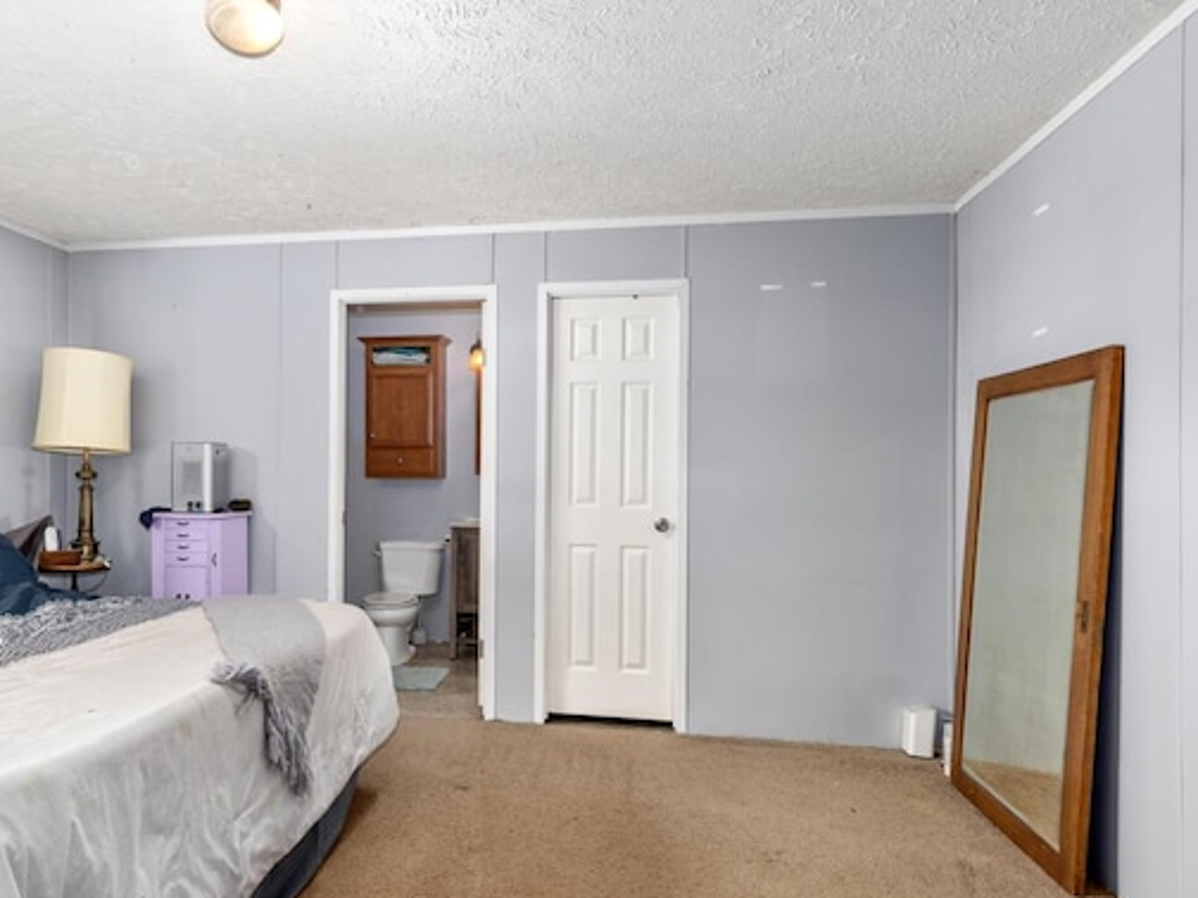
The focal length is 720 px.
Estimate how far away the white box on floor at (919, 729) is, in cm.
312.5
